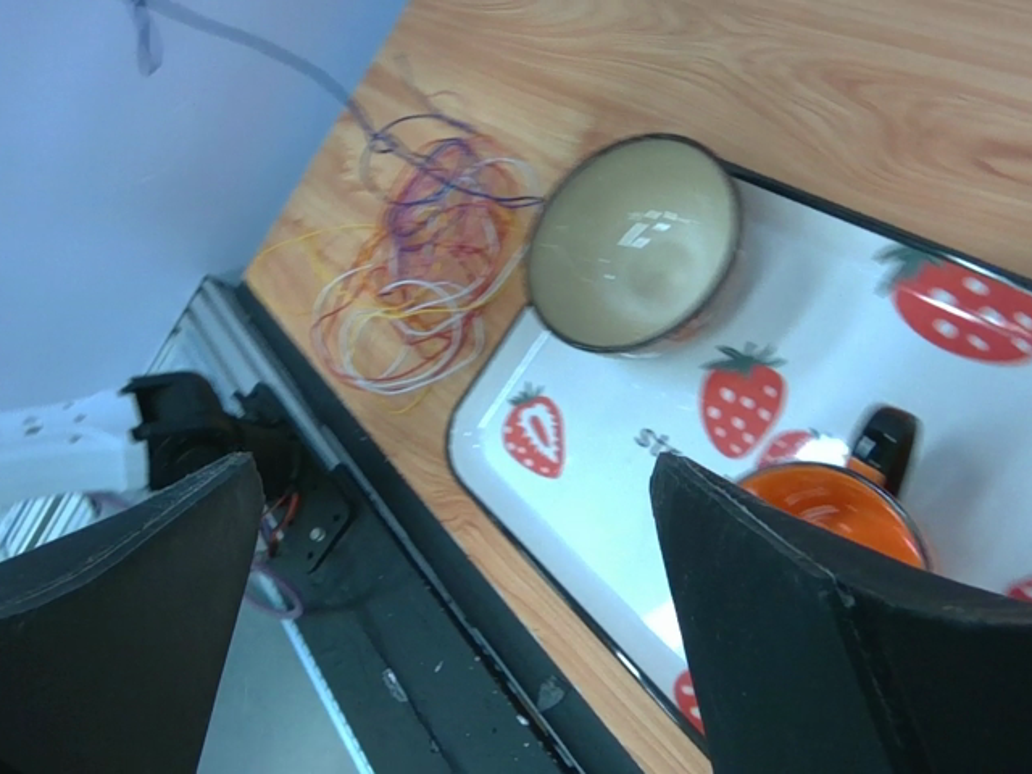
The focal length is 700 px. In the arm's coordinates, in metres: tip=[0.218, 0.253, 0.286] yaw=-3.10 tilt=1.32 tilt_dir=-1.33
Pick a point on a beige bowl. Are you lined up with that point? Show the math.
Beige bowl: at (639, 221)
Going straight down, the gripper lands at: (786, 570)
Gap right in the picture ~ -0.045 m
Gap up in the picture ~ 0.211 m
Picture right, in the arm's axes = (cos(yaw), sin(yaw)) = (cos(-3.10), sin(-3.10)) = (-0.999, -0.042)
Picture up, in the arm's axes = (-sin(yaw), cos(yaw)) = (0.042, -0.999)
Move = gap right * picture right + gap up * picture up = -0.045 * (-0.999, -0.042) + 0.211 * (0.042, -0.999) = (0.054, -0.209) m
New position = tip + move = (0.218, 0.253) + (0.054, -0.209) = (0.272, 0.044) m
Length of the move = sqrt(0.054**2 + (-0.209)**2) = 0.216 m
Lined up (within 0.02 m)? 0.216 >= 0.02, so no
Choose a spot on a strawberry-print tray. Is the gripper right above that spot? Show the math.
Strawberry-print tray: at (868, 323)
Going straight down, the gripper lands at: (786, 570)
Gap right in the picture ~ 0.060 m
Gap up in the picture ~ 0.121 m
Picture right, in the arm's axes = (cos(yaw), sin(yaw)) = (cos(-3.10), sin(-3.10)) = (-0.999, -0.042)
Picture up, in the arm's axes = (-sin(yaw), cos(yaw)) = (0.042, -0.999)
Move = gap right * picture right + gap up * picture up = 0.060 * (-0.999, -0.042) + 0.121 * (0.042, -0.999) = (-0.055, -0.123) m
New position = tip + move = (0.218, 0.253) + (-0.055, -0.123) = (0.163, 0.130) m
Length of the move = sqrt((-0.055)**2 + (-0.123)**2) = 0.135 m
Lined up (within 0.02 m)? 0.135 >= 0.02, so no
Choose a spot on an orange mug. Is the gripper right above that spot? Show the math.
Orange mug: at (831, 495)
Going straight down, the gripper lands at: (786, 570)
Gap right in the picture ~ 0.039 m
Gap up in the picture ~ 0.021 m
Picture right, in the arm's axes = (cos(yaw), sin(yaw)) = (cos(-3.10), sin(-3.10)) = (-0.999, -0.042)
Picture up, in the arm's axes = (-sin(yaw), cos(yaw)) = (0.042, -0.999)
Move = gap right * picture right + gap up * picture up = 0.039 * (-0.999, -0.042) + 0.021 * (0.042, -0.999) = (-0.038, -0.023) m
New position = tip + move = (0.218, 0.253) + (-0.038, -0.023) = (0.180, 0.230) m
Length of the move = sqrt((-0.038)**2 + (-0.023)**2) = 0.044 m
Lined up (within 0.02 m)? 0.044 >= 0.02, so no
